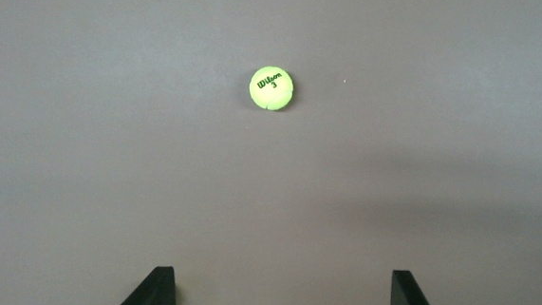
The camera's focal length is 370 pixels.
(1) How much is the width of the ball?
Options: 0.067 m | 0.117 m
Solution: 0.067 m
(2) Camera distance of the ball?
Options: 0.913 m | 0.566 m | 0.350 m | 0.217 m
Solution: 0.566 m
